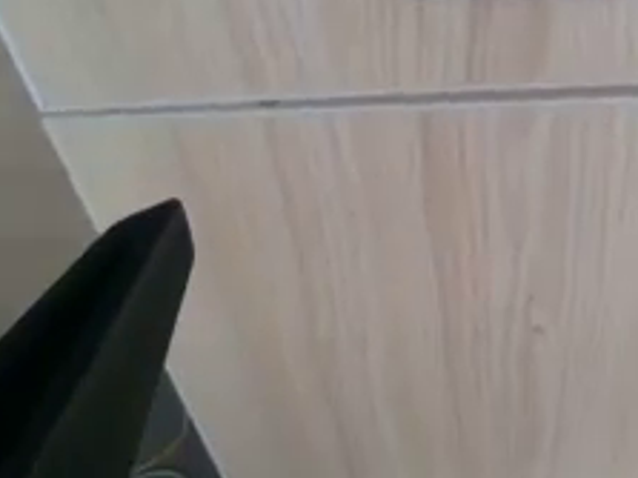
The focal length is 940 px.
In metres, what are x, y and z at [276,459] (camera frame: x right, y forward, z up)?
(-0.026, 0.634, -0.147)

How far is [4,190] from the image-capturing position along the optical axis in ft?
3.894

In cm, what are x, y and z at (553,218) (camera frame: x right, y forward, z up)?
(11.1, 43.0, 0.9)

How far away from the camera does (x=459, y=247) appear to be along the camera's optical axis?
452 mm

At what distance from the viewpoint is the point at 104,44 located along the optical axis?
0.383 meters

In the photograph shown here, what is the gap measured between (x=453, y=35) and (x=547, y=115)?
5.7 centimetres

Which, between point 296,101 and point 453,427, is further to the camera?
point 453,427

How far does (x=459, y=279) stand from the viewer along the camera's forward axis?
0.470 m

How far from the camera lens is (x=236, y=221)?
45.4cm

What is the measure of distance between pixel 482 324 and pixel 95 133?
216mm

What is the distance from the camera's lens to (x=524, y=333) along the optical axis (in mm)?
501

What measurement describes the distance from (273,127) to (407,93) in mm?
60

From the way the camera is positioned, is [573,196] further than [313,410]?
No

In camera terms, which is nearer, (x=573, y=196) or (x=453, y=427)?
(x=573, y=196)

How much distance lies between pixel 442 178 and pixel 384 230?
4.4cm

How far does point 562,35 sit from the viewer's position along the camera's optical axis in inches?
13.94

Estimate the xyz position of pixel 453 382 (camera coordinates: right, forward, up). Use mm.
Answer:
(80, 542, -84)

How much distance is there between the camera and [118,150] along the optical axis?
16.75 inches

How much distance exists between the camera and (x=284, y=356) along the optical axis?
538 millimetres

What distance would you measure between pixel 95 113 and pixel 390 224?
13.7 centimetres

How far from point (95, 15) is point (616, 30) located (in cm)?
19.7
